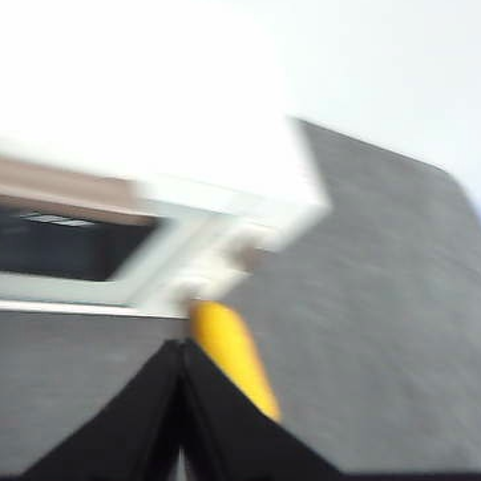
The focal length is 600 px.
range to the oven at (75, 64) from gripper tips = 269 millimetres
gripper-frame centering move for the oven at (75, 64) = left 61 millimetres / up 42 millimetres
